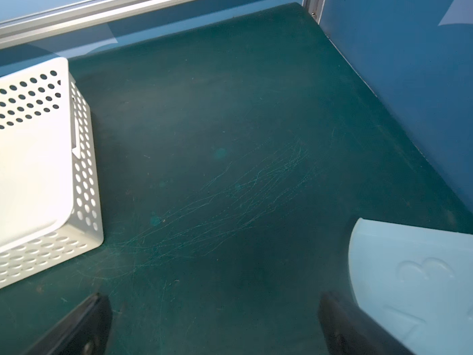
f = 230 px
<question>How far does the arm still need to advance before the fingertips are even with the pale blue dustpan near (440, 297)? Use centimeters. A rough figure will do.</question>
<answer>Roughly 8 centimeters ahead of the tips.</answer>
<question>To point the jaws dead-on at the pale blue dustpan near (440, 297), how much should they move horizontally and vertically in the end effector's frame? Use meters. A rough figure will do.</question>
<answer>You'd move 0.21 meters to the right and 0.10 meters down.</answer>
